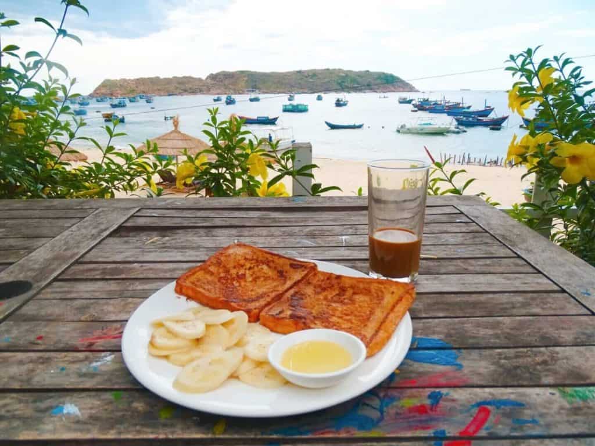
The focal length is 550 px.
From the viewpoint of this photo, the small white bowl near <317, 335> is 0.476 metres away.
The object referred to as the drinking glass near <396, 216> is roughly 0.132 metres long.
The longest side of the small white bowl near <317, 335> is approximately 0.080 metres.
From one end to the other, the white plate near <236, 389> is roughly 0.207 metres.
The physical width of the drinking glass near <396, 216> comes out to 0.060 metres.
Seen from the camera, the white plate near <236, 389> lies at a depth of 0.428 metres.
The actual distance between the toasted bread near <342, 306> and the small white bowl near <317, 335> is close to 0.075 metres.
